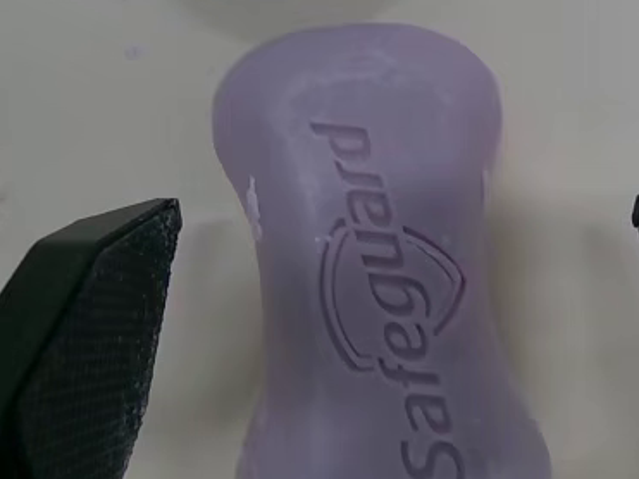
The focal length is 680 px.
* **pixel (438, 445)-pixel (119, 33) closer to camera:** Pixel (438, 445)
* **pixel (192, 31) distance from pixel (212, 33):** 0.2 inches
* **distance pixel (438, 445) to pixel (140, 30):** 4.1 inches
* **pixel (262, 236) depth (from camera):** 4.0 inches
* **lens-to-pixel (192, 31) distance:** 5.6 inches
